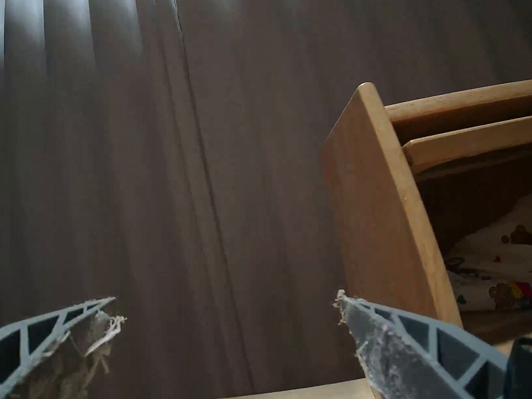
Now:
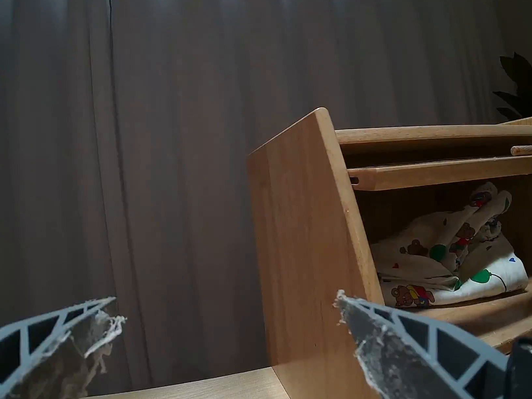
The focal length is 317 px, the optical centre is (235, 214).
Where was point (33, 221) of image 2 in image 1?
[136, 238]
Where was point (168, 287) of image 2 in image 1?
[263, 293]
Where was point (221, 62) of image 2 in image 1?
[294, 60]
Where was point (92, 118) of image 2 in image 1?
[177, 138]
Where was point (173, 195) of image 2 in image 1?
[260, 202]
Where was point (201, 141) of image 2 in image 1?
[283, 143]
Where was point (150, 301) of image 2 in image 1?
[246, 308]
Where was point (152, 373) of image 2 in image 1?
[253, 380]
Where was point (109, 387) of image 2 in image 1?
[209, 394]
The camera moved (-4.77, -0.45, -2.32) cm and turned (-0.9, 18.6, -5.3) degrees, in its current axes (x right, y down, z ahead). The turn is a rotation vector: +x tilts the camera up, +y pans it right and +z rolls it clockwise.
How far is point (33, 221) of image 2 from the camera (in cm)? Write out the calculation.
Same point in image 1: (136, 238)
Lens distortion: too large to triangulate
Depth: about 97.4 cm
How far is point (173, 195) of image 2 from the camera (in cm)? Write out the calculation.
Same point in image 1: (260, 202)
Lens distortion: small
With the camera's turn undone = (260, 202) rotated by (0.9, -18.6, 5.3) degrees = (157, 194)
Shift in x = 157 - 173 = -16 px
Pixels from centre = 157 - 235 = -78 px
Depth = (focal length * move right - pixels from centre * move ahead) / shift = (317 * (-4.77) - (-78) * (-2.32)) / (-16) = (-1512.09 - 180.96) / (-16) = -1693.05 / (-16) = 105.8 cm
